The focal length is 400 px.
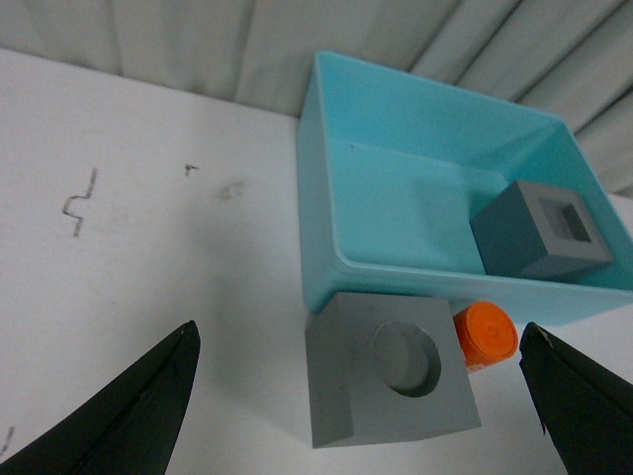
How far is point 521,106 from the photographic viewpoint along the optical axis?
1.474 feet

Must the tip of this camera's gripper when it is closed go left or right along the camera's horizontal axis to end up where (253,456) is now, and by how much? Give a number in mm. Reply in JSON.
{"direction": "left", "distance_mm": 52}

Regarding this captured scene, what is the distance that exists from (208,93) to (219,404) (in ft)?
1.081

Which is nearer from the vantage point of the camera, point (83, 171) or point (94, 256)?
point (94, 256)

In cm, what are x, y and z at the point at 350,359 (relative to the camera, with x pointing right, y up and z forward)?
(2.1, -7.2, 24.5)

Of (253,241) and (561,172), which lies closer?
(253,241)

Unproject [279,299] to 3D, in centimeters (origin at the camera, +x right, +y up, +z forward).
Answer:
(-3.2, -4.9, 34.2)

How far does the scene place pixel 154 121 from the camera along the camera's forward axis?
402 mm

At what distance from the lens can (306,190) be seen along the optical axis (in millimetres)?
369

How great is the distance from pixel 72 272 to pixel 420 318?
26.2cm

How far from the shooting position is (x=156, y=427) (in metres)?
0.079

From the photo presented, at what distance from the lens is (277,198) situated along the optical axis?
399mm

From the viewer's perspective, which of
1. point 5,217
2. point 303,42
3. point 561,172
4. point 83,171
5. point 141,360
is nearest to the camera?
point 141,360

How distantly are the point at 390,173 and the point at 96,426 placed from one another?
0.437 meters

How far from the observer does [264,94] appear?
1.441ft

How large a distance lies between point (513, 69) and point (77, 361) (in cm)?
47.7

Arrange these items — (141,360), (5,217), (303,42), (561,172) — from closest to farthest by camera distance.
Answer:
(141,360)
(5,217)
(303,42)
(561,172)

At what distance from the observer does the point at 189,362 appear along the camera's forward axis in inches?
3.70

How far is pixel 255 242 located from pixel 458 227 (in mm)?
242

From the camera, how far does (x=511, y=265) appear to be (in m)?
0.396

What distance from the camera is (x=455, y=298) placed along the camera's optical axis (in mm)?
319

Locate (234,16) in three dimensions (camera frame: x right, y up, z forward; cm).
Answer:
(-7.5, 20.9, 36.1)

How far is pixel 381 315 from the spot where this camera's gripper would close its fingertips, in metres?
0.172

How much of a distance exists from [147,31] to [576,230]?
46.9 cm

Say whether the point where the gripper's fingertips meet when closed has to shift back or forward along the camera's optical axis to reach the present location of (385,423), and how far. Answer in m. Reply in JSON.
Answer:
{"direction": "forward", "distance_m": 0.129}

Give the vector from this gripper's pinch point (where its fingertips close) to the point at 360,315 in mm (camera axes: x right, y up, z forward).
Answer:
(20, -27, 162)
